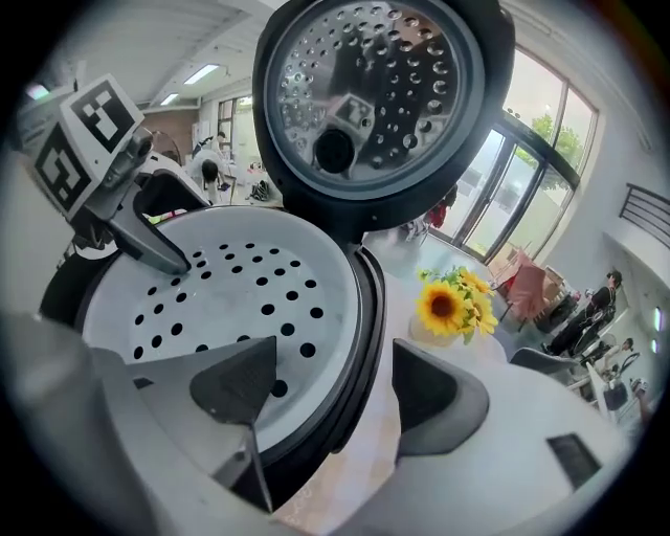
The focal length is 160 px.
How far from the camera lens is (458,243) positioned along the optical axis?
2.725m

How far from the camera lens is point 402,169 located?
4.67 inches

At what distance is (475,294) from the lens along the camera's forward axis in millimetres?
221

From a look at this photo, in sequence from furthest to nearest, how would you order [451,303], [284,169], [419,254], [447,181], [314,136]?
[419,254]
[451,303]
[284,169]
[314,136]
[447,181]

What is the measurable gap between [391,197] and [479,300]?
0.256m

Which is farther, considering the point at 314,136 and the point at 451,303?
the point at 451,303

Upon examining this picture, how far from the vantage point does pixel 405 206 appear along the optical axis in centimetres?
13.1

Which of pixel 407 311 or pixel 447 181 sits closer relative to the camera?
pixel 447 181

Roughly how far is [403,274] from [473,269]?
1779 mm

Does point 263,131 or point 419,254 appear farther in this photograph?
point 419,254

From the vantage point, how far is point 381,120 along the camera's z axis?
108 mm

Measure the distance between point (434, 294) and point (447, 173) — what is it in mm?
217

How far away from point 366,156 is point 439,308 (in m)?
0.271

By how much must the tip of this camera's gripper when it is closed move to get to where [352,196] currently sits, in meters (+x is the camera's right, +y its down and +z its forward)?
(0.025, -0.123, 0.048)

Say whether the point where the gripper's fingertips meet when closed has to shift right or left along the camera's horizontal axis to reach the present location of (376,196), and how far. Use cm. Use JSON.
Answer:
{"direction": "right", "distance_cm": 4.6}

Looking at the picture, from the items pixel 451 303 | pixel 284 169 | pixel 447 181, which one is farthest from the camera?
pixel 451 303

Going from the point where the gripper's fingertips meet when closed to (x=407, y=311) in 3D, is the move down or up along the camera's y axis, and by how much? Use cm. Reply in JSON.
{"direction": "down", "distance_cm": 6.0}

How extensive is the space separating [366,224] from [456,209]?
3359 millimetres

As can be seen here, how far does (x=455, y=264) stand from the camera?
7.472 ft

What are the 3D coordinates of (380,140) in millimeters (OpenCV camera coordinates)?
(41, -112, 119)

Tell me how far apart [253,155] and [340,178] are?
511.4 centimetres

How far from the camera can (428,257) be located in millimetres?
2210

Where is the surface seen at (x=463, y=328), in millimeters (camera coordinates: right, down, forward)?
(219, 109, 216)

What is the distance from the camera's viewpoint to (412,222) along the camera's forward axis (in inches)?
95.74

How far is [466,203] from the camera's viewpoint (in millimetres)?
2313

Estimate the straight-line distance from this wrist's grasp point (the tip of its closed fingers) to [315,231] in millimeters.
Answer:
95

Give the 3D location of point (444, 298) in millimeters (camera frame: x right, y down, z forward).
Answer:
(194, 61, 245)
